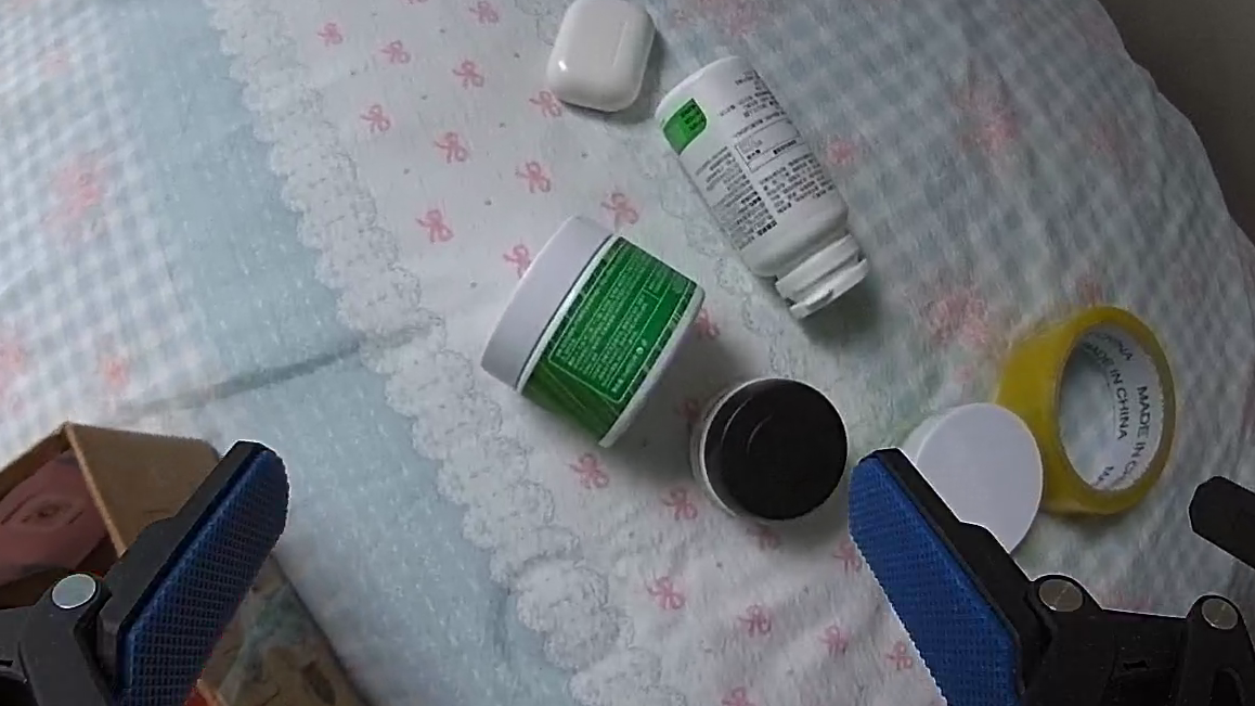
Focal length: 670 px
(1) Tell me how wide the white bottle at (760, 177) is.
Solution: 4.7 cm.
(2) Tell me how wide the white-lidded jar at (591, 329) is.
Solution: 5.5 cm.
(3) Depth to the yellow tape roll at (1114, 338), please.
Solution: 24.1 cm.
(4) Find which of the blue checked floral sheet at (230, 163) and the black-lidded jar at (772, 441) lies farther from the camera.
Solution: The blue checked floral sheet.
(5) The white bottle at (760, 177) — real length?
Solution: 10.4 cm.
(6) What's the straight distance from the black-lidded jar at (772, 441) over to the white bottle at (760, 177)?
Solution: 9.9 cm.
